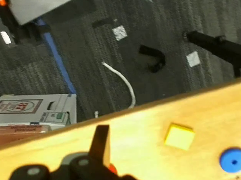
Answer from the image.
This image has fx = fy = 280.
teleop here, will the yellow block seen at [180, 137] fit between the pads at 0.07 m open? Yes.
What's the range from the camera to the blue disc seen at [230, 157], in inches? 15.1 in.
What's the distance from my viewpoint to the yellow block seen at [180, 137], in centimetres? 36.8 cm.
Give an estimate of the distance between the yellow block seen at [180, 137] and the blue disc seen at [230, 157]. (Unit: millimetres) 80 mm.
